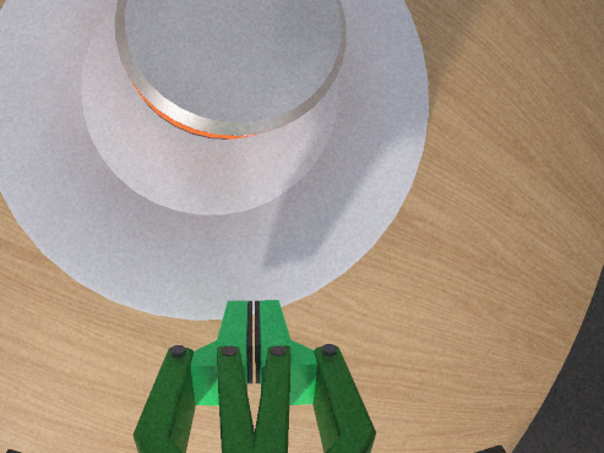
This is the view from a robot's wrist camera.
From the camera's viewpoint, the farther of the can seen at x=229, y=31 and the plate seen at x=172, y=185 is the plate.
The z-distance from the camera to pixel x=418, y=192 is 8 inches.
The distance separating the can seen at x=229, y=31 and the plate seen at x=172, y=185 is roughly 3 inches.
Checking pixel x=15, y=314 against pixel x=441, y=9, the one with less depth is pixel x=15, y=314.
